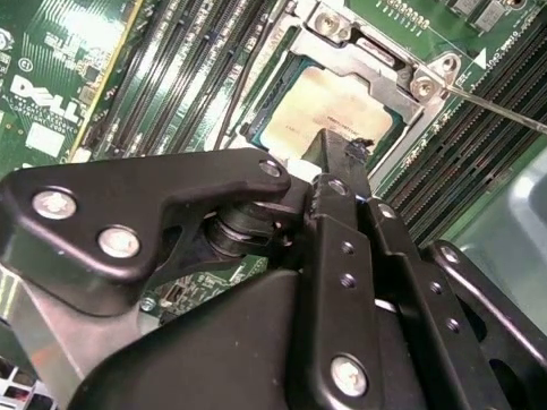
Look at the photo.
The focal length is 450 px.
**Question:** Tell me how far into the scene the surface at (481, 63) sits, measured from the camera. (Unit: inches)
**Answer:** 6.7 inches

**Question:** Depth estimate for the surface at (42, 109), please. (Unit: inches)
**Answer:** 7.2 inches

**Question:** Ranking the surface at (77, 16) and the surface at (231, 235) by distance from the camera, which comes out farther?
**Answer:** the surface at (77, 16)

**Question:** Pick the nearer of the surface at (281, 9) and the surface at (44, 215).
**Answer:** the surface at (44, 215)

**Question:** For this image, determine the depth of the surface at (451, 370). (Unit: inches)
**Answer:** 2.8 inches

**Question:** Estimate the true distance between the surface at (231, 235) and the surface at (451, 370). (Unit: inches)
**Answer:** 2.2 inches

